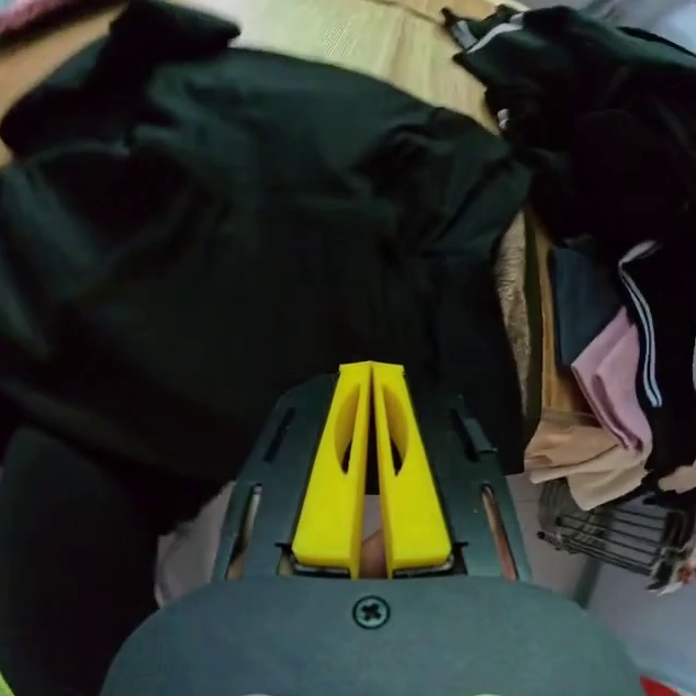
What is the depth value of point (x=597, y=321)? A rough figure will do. About 31 cm.
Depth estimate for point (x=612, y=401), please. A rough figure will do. About 27 cm.
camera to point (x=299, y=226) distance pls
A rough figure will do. About 24 cm.
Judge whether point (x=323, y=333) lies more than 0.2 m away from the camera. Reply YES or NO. YES.
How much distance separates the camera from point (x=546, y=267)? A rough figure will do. About 34 cm.
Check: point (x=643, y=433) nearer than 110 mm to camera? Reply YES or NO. NO.
